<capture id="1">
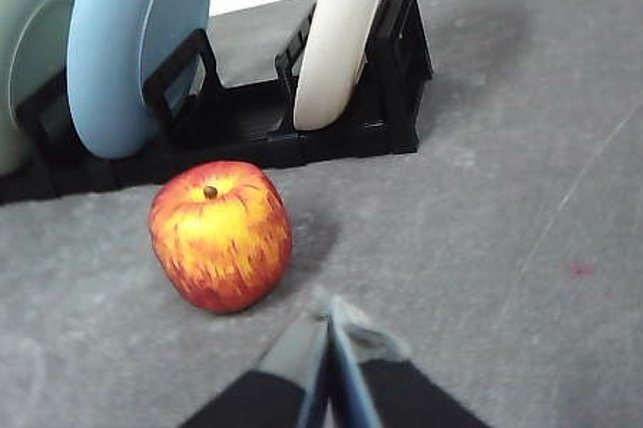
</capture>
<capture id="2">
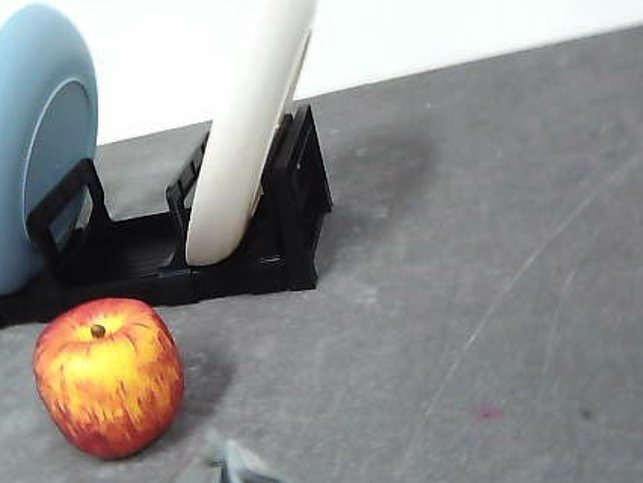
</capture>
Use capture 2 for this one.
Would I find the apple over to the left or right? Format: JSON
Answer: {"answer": "left"}
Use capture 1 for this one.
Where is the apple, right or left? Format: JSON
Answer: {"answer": "left"}
